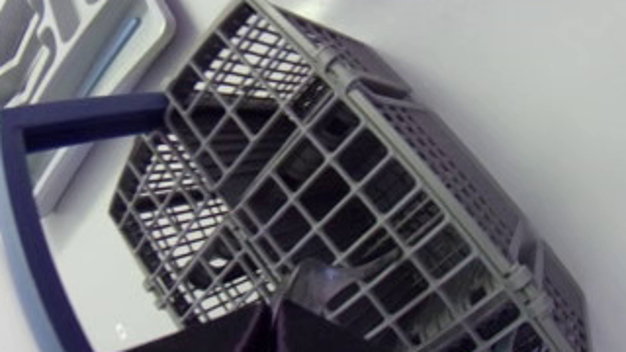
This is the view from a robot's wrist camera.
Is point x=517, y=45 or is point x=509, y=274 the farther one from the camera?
Point x=517, y=45.
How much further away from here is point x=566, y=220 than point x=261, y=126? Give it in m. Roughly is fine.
The gap is 0.03 m.
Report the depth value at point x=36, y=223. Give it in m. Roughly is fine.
Its depth is about 0.11 m.
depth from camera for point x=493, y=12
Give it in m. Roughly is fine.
Depth: 0.23 m.
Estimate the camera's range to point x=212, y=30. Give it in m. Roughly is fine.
Maybe 0.18 m.
